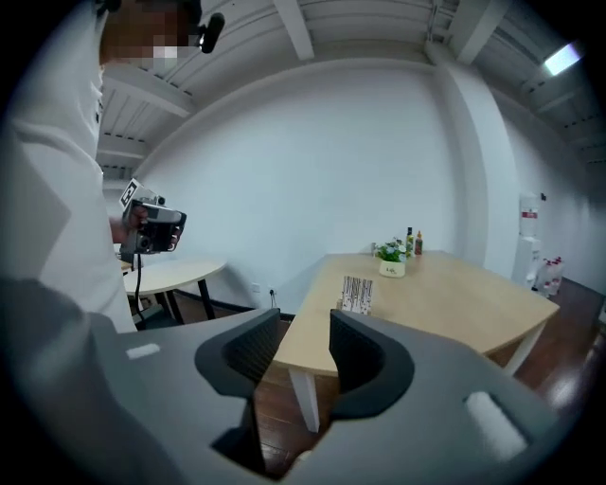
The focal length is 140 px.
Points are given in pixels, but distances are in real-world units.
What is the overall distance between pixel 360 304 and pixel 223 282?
1688 mm

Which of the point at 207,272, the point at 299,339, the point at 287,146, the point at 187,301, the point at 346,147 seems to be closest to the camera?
the point at 299,339

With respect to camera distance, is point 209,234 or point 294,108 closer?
point 294,108

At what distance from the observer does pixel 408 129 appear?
84.2 cm

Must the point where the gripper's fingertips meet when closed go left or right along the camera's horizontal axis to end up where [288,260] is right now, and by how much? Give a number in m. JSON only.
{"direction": "left", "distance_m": 0.143}

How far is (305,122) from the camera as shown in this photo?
3.474 ft

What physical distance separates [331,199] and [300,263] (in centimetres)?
61.7

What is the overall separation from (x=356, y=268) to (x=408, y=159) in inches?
38.30

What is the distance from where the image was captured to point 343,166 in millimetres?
1054

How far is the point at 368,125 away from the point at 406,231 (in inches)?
36.60

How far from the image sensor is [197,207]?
150.7 centimetres

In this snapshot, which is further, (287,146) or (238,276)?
(238,276)

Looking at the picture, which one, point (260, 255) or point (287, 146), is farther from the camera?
point (260, 255)

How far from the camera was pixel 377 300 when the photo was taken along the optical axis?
1.490 ft

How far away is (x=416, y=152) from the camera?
0.87m

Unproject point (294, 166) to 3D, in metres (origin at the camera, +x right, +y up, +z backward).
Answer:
(-0.093, 0.649, -1.151)

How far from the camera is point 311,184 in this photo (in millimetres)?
1140

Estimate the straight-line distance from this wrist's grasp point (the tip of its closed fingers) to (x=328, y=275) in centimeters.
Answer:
65.0

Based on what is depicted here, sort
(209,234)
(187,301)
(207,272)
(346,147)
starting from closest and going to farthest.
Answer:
(207,272), (346,147), (209,234), (187,301)

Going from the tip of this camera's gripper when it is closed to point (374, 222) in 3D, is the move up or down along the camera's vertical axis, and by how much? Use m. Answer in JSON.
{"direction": "up", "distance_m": 0.205}

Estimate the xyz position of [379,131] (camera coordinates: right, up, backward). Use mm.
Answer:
(609, 901, -920)

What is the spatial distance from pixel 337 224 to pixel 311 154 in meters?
0.63

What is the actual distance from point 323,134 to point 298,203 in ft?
2.08

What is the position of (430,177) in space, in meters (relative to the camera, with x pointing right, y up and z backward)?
(1.010, 0.512, -0.872)

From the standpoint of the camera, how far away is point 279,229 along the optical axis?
4.166 ft

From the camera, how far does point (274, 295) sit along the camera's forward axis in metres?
1.39

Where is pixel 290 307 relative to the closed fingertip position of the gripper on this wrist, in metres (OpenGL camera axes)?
(-0.140, -0.617, -1.259)
